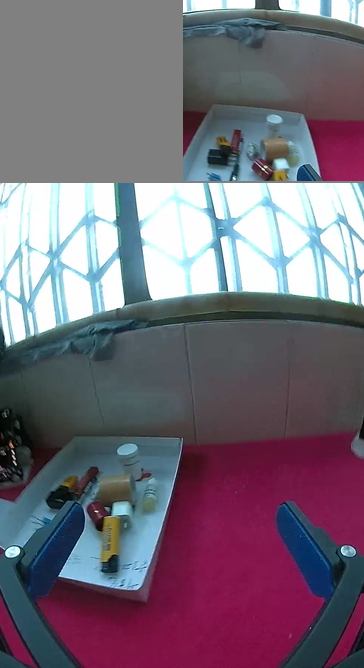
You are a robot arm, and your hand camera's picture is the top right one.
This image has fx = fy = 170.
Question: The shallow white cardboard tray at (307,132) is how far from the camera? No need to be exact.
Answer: Maybe 40 cm.

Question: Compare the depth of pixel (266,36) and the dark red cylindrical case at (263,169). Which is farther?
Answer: It would be pixel (266,36).

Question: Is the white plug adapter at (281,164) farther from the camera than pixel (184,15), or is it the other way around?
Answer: That's pixel (184,15).

